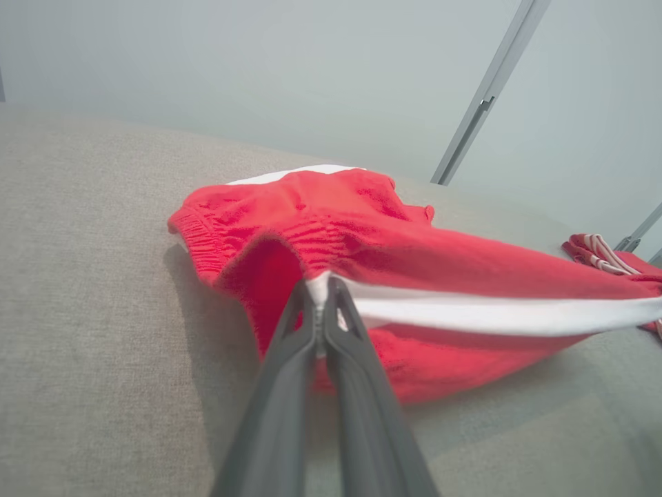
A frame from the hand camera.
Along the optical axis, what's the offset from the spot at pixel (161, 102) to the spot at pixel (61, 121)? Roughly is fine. -332 mm.
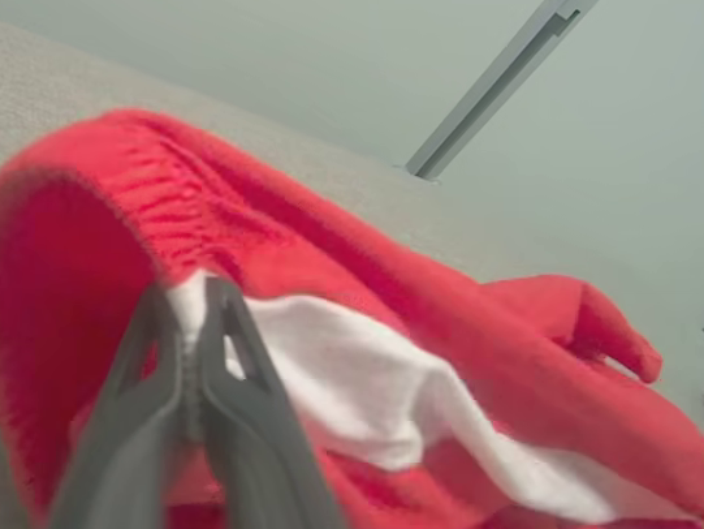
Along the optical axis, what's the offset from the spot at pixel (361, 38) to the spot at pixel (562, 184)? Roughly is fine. 306 mm.
